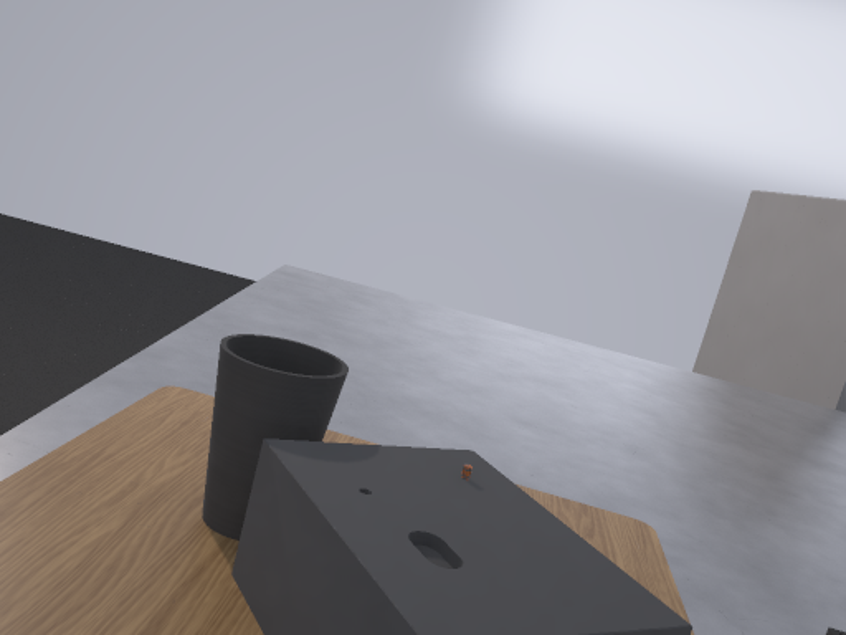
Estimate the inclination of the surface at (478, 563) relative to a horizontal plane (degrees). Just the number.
0
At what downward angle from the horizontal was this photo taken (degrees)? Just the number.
11
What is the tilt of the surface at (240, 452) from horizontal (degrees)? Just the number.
84
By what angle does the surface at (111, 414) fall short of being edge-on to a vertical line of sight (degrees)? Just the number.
87
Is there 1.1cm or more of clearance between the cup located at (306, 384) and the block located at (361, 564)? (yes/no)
yes
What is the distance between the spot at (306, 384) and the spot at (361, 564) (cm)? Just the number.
13.7
